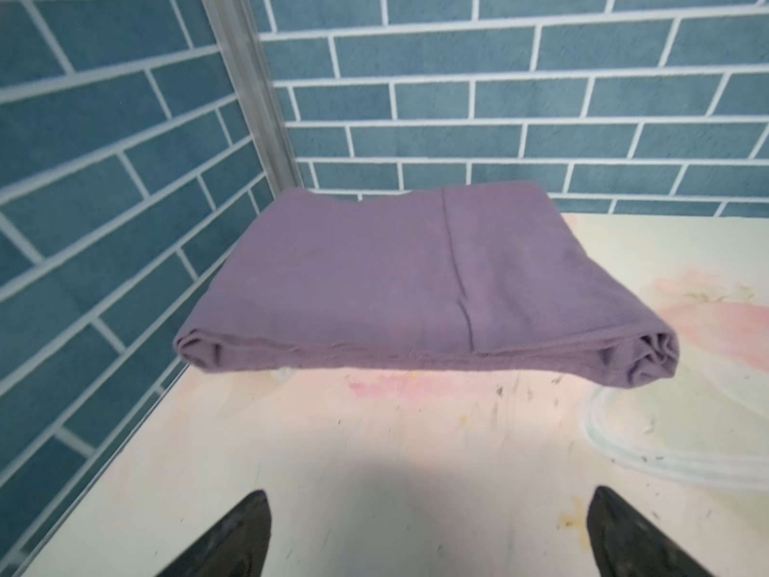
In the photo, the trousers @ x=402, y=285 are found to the left of the gripper.
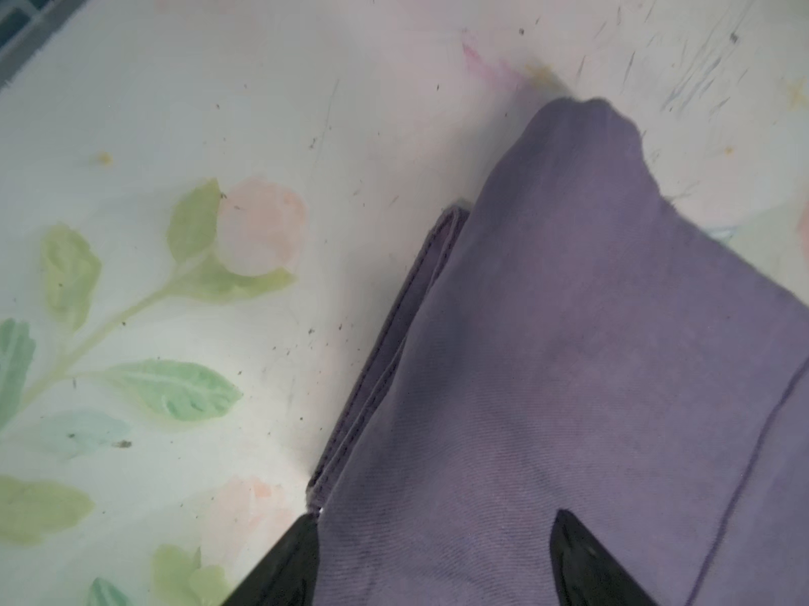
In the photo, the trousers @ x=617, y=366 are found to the right of the gripper.
